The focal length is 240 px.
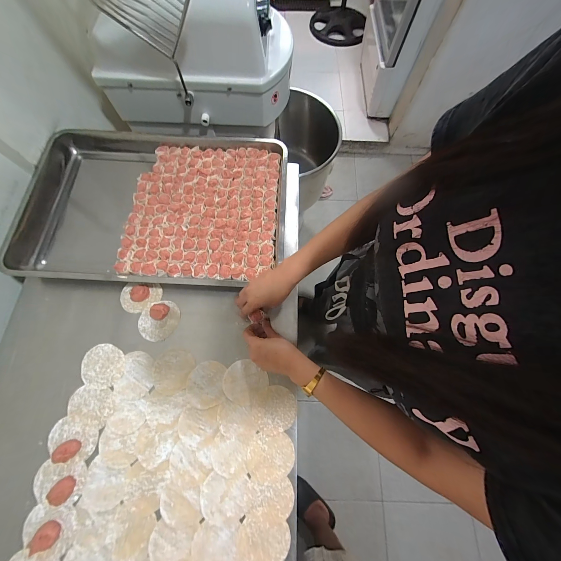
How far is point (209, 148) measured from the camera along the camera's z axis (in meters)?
0.614

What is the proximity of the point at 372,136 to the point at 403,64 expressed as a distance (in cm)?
35.8

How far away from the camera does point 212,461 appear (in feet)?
1.410

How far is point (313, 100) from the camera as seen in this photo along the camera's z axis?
1007 mm

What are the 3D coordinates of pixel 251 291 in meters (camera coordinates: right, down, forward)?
(-0.052, 0.020, 0.431)

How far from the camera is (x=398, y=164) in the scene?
1586 millimetres

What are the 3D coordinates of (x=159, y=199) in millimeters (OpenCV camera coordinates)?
(-289, -193, 564)

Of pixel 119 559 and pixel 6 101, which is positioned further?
pixel 6 101

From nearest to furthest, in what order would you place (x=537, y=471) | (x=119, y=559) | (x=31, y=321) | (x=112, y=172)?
(x=537, y=471) → (x=119, y=559) → (x=31, y=321) → (x=112, y=172)

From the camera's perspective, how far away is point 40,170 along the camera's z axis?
0.567 m

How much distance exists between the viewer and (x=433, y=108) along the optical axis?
1.325 metres

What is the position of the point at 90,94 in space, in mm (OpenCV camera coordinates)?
(-584, -573, 730)

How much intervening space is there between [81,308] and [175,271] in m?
0.222

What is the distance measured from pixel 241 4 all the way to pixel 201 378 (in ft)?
2.669

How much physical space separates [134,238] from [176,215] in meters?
0.105

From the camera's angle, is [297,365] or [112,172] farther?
[112,172]

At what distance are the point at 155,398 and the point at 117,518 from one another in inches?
7.34

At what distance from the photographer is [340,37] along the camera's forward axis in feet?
6.355

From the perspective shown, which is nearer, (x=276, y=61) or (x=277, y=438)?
(x=277, y=438)

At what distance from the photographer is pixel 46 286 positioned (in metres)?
0.528

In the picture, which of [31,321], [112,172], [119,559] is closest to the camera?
[119,559]

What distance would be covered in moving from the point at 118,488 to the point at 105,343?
0.255 m

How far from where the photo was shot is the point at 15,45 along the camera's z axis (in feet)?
1.735
